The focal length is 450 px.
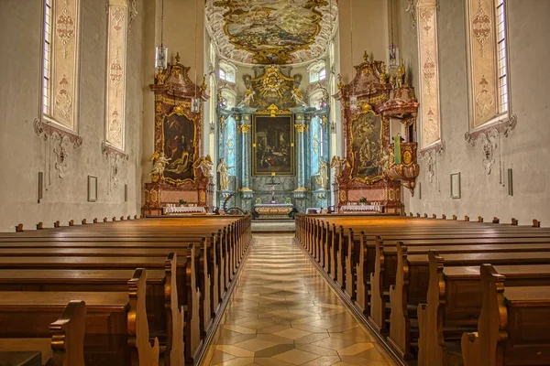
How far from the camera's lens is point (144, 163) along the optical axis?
15414mm

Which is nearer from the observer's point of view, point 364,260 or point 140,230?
point 364,260

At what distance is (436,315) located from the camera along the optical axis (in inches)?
100

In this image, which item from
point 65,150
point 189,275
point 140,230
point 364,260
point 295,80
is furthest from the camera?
point 295,80

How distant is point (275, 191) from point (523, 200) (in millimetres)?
17049

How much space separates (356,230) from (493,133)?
4.22m

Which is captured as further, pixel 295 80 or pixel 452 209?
pixel 295 80

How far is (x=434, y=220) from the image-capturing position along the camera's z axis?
34.4 feet

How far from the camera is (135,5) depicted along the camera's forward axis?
1372 cm

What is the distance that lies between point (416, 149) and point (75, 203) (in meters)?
9.20

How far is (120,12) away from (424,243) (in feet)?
39.4

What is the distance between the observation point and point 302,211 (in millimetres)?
23547

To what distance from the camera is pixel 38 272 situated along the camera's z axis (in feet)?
8.93

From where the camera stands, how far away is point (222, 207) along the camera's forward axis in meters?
22.3

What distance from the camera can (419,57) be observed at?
504 inches

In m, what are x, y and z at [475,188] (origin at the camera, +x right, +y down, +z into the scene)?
(4.22, 0.13, 9.48)

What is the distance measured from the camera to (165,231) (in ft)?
20.6

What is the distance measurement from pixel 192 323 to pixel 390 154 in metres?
11.2

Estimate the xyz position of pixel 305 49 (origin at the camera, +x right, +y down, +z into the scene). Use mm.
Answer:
(1623, -7049, 23797)

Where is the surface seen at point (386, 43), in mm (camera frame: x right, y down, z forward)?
(4000, -5021, 16172)

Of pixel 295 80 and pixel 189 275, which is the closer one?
pixel 189 275

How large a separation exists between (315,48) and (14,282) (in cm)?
2263

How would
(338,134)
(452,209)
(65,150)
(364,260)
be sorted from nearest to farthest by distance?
(364,260) → (65,150) → (452,209) → (338,134)
